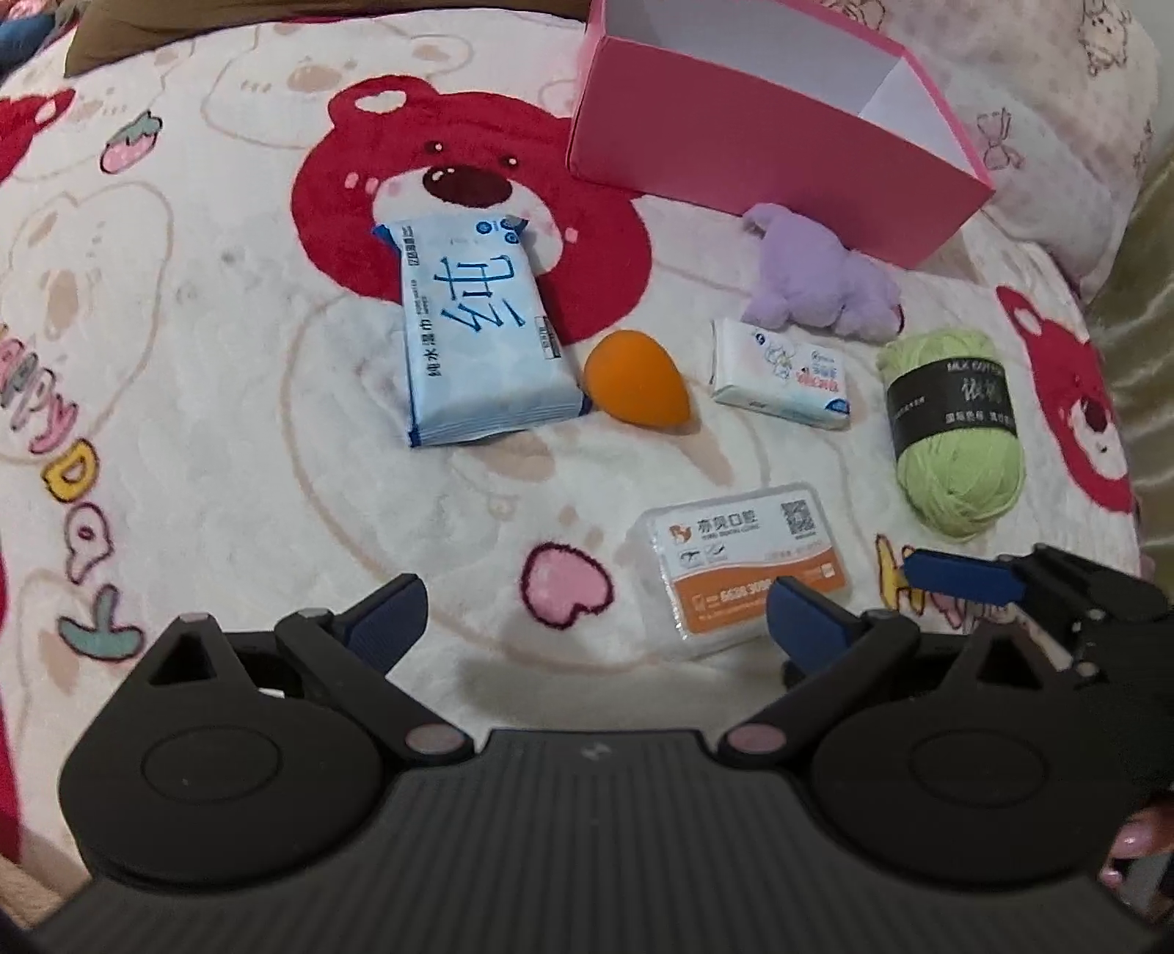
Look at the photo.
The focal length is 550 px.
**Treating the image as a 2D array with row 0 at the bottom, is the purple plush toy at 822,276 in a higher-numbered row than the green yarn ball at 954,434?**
yes

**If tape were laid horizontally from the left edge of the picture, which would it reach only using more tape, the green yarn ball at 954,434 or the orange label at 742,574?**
the green yarn ball

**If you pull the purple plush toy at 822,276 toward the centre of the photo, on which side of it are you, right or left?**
left

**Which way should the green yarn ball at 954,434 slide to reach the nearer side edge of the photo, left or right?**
right

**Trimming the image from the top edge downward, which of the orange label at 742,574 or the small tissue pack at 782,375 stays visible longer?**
the orange label

